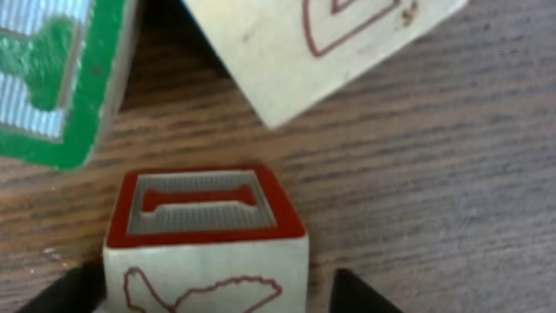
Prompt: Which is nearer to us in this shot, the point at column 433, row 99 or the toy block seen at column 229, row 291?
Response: Should be the toy block seen at column 229, row 291.

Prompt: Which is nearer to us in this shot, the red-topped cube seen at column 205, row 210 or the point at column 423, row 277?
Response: Should be the red-topped cube seen at column 205, row 210.

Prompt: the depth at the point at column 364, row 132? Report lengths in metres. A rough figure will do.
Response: Roughly 0.09m.

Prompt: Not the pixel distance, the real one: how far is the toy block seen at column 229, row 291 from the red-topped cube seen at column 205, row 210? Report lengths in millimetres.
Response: My estimate is 14mm.

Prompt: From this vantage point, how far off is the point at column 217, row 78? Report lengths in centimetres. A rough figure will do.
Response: Roughly 8cm.

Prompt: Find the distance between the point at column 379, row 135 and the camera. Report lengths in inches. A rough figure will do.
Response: Roughly 4in.

